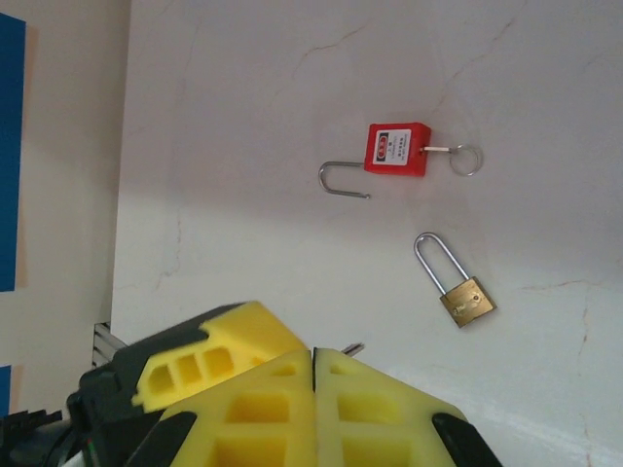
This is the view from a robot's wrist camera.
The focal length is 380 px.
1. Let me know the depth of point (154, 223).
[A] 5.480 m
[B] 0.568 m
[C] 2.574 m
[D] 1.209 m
B
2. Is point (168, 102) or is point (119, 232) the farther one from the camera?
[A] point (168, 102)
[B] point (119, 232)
B
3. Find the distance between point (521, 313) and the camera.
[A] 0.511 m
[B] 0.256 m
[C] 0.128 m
B
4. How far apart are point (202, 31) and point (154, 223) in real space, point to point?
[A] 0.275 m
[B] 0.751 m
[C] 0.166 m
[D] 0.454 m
A
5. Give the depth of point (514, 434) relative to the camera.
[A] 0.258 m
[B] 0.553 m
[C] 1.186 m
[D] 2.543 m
A
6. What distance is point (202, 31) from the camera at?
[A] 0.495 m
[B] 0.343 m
A
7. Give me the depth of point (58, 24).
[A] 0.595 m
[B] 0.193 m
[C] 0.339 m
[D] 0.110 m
A
